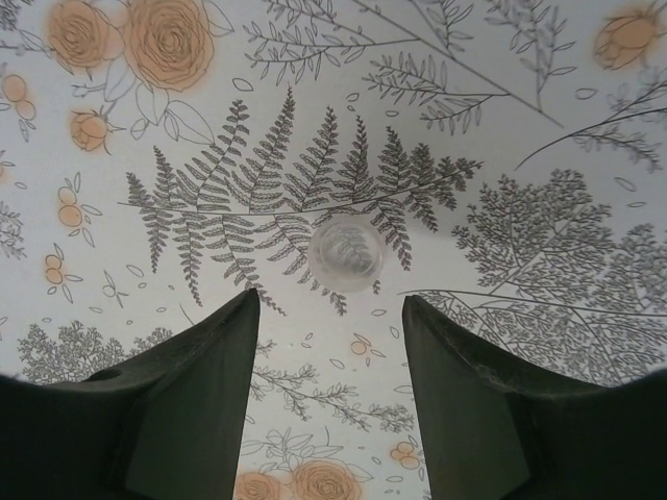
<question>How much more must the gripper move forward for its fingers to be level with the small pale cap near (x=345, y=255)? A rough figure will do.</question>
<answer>4 centimeters.</answer>
